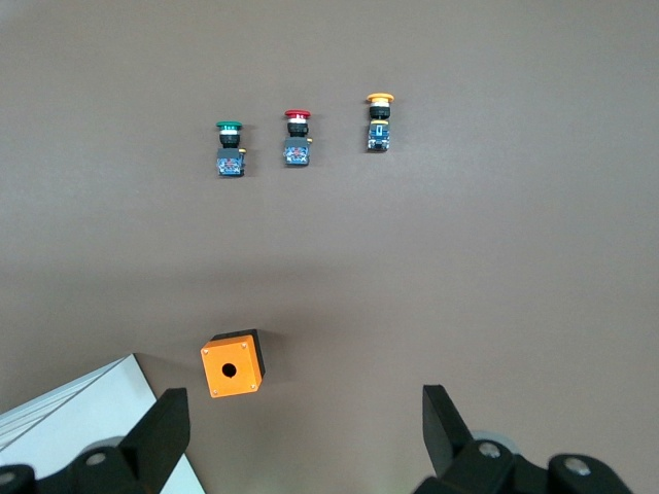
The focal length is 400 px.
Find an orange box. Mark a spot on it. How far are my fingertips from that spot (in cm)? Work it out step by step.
Where the fingertips would meet: at (305, 393), depth ≈ 16.4 cm
Orange box: at (232, 357), depth ≈ 58.3 cm
Ahead = object depth − fingertip depth = 58.3 − 16.4 = 41.9 cm
Right of the fingertips ≈ -13.5 cm
Down from the fingertips ≈ 10.0 cm
Distance = √(ahead² + right² + down²) = √(41.9² + (-13.5)² + 10.0²) = 45.1 cm
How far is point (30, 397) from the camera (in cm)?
66.5
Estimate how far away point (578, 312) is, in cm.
62.0
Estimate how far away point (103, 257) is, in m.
0.64
